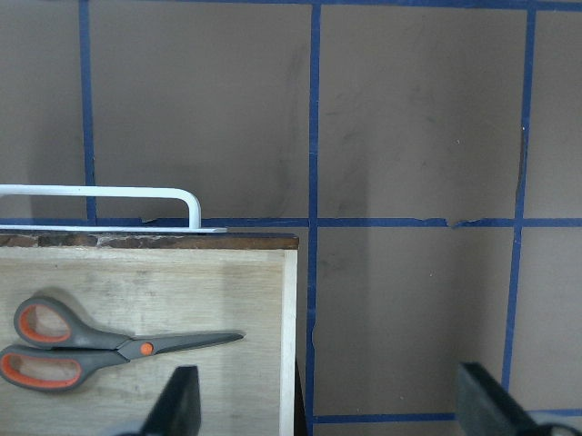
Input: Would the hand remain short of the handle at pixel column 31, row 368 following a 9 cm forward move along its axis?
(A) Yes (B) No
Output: A
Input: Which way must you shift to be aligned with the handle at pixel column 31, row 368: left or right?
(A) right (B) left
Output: B
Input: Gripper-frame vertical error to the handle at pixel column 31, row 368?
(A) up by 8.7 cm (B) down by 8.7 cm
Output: B
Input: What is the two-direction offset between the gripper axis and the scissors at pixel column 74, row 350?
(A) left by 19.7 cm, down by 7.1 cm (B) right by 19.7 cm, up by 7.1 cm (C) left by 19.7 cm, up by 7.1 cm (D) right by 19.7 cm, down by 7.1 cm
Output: A
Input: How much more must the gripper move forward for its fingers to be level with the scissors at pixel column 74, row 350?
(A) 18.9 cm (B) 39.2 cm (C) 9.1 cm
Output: A
